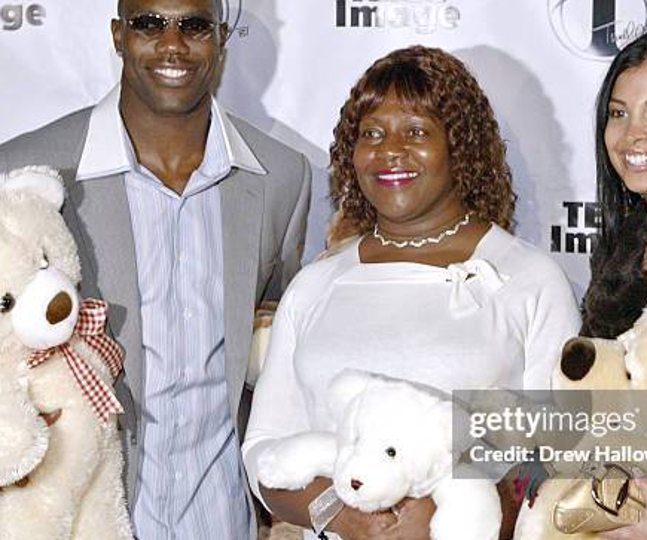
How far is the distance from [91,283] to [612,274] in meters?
0.95

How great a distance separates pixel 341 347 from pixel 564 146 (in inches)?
40.9

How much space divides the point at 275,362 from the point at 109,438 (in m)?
0.33

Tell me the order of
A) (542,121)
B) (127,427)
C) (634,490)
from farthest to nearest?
(542,121) → (127,427) → (634,490)

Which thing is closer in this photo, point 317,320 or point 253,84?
point 317,320

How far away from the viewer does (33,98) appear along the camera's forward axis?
2912 mm

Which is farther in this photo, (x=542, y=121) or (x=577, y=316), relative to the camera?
(x=542, y=121)

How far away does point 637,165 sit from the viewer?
2.08 m

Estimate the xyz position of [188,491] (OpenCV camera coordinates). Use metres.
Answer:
(-0.26, 0.42, 2.30)

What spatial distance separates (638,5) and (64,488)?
5.50 ft

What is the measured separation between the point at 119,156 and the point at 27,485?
637 millimetres

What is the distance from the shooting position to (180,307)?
231 centimetres

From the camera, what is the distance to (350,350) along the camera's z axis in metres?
2.04

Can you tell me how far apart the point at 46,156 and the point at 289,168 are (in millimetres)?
486

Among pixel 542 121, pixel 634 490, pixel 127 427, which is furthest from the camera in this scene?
pixel 542 121

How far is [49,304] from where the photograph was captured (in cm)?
199

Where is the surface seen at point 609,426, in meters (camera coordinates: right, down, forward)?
(0.42, 0.23, 1.77)

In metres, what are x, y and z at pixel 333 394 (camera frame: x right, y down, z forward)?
(0.02, 0.20, 1.91)

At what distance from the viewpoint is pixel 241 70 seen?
2.88m

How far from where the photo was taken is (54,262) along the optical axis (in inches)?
82.8

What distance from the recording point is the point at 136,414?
2264 mm

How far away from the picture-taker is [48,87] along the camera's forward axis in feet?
9.54

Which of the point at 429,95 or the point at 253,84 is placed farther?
the point at 253,84
